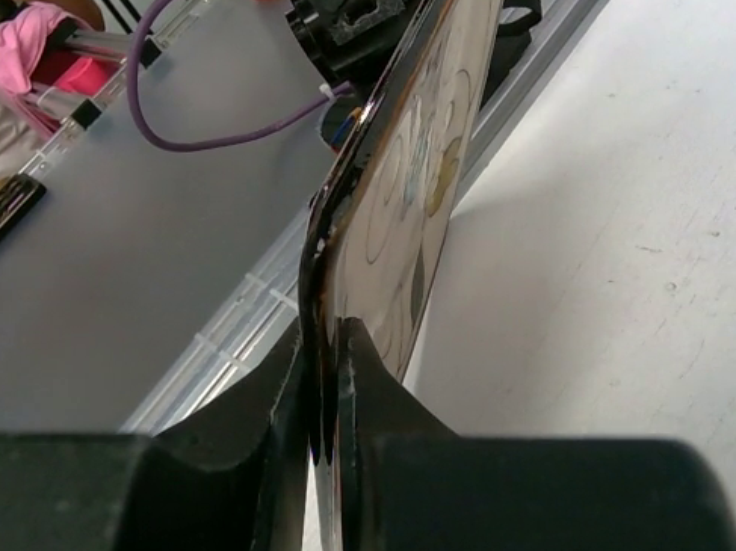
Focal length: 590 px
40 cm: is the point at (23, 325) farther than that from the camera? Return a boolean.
True
